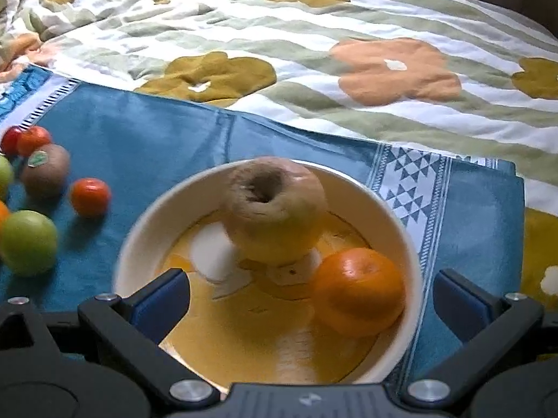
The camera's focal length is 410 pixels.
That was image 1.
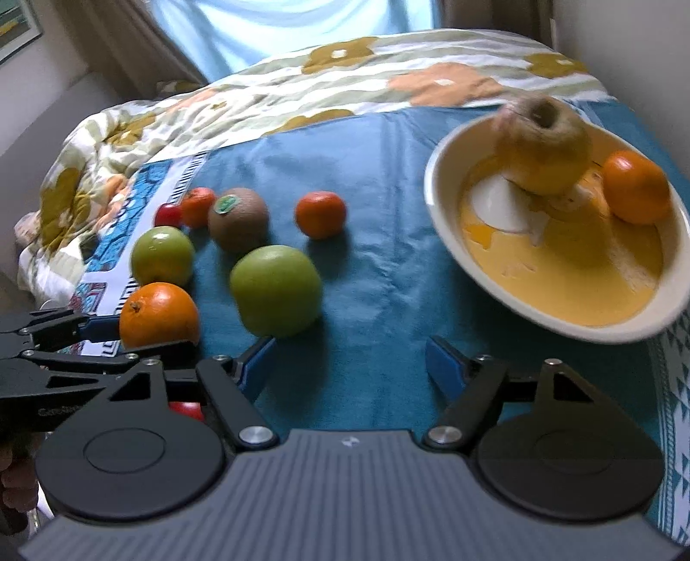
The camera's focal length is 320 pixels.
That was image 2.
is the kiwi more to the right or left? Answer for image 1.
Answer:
left
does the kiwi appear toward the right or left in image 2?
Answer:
left
